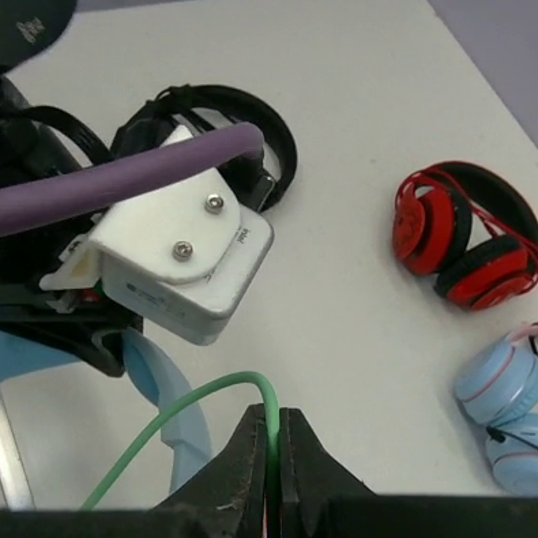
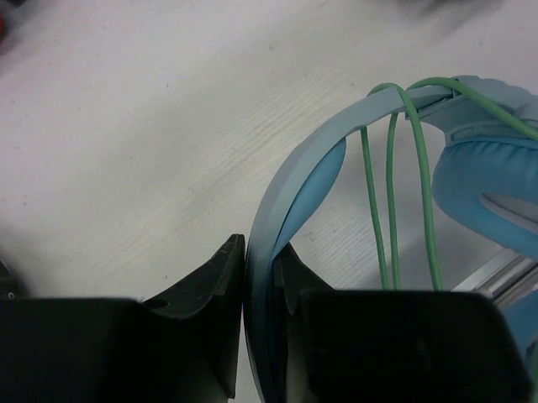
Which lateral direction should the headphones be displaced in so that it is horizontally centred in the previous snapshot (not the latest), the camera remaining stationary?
left
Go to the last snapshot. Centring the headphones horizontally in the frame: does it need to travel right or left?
left
